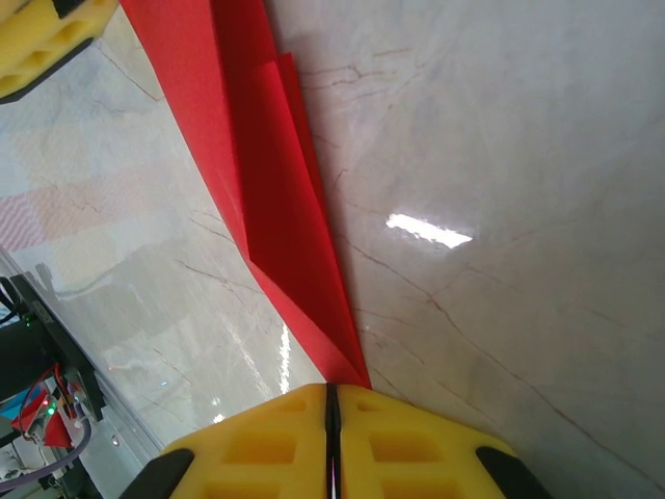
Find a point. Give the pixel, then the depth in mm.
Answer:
(270, 187), 74 mm

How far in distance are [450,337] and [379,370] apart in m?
0.021

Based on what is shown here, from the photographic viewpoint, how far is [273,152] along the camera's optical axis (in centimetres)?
7.2

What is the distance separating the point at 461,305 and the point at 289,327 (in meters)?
0.045

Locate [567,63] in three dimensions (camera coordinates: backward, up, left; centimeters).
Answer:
(-4.2, 2.0, -2.5)

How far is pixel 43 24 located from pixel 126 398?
0.256 metres

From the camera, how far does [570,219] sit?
0.156 feet

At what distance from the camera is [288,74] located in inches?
2.63

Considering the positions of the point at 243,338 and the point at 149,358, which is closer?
the point at 243,338

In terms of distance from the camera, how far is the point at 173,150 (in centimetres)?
10.7

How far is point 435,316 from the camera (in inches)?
2.63

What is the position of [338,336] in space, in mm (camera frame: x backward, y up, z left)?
(-83, -17, -2)

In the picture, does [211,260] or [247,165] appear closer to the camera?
[247,165]

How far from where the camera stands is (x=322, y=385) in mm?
87

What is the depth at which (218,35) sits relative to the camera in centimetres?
6.7

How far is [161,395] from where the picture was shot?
0.683ft

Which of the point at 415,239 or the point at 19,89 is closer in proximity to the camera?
the point at 415,239
